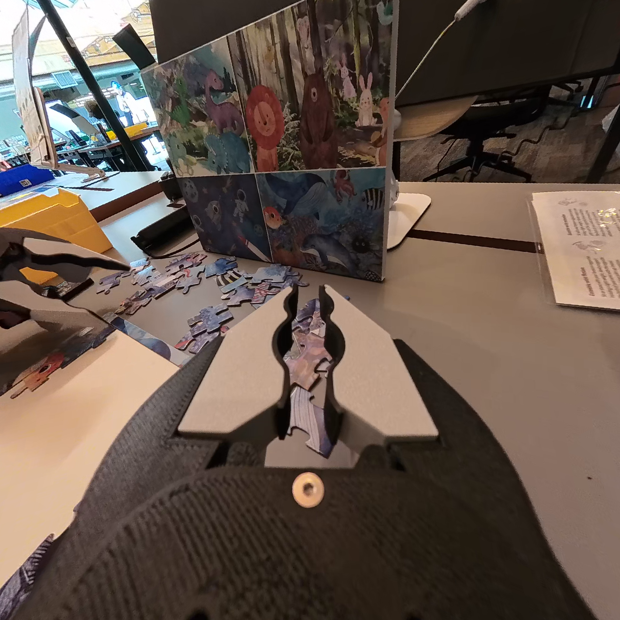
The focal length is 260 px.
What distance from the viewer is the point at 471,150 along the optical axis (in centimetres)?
172.6

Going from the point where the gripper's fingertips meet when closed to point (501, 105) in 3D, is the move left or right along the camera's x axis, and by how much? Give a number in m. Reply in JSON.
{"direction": "right", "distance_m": 1.078}

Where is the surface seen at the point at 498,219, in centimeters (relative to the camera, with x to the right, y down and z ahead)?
(23.2, -11.2, 32.1)

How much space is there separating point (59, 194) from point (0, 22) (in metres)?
6.57

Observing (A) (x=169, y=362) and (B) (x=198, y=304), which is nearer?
(A) (x=169, y=362)

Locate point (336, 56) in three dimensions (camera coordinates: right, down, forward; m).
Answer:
(0.020, -0.190, 0.195)

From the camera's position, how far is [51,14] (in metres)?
1.07

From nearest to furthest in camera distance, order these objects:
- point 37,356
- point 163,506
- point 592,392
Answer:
1. point 163,506
2. point 592,392
3. point 37,356

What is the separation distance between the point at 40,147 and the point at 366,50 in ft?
4.36

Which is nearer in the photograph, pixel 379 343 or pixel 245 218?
pixel 379 343

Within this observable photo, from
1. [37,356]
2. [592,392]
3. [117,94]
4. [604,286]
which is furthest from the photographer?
[117,94]

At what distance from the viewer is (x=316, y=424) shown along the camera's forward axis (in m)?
0.18

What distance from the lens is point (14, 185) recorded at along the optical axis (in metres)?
1.44

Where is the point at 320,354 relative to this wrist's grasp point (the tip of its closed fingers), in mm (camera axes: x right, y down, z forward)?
(9, 53, 75)

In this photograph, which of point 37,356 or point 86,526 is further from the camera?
point 37,356

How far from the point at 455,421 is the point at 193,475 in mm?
63

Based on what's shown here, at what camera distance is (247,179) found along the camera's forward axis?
0.992 ft

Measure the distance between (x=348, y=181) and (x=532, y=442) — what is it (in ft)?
0.77

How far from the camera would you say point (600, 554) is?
116 millimetres

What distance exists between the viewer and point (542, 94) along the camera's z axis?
4.684ft

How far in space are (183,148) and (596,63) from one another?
0.38 metres

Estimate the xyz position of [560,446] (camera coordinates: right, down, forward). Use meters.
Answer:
(0.141, 0.077, 0.146)

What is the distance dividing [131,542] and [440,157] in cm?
308.1

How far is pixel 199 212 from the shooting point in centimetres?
37.9

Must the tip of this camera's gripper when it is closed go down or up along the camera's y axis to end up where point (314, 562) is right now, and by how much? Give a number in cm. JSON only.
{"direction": "down", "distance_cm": 5.5}

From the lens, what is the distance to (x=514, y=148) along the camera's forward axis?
2240mm

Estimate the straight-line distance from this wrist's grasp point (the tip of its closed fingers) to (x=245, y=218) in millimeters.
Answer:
227
